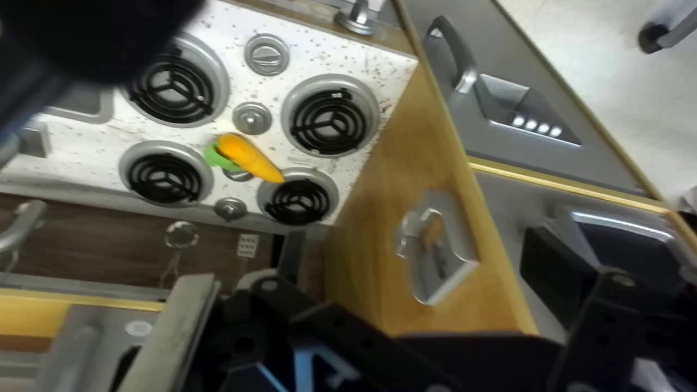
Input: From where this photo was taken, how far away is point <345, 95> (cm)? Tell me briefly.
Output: Point <345, 95> is at a depth of 50.0 cm.
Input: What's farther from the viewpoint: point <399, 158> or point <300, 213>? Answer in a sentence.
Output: Depth comparison of point <399, 158> and point <300, 213>: the farther is point <300, 213>.
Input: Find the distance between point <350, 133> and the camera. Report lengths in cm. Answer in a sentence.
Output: From the look of it, point <350, 133> is 54.2 cm from the camera.
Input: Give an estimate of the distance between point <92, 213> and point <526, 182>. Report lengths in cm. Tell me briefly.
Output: The distance separating point <92, 213> and point <526, 182> is roughly 62.9 cm.
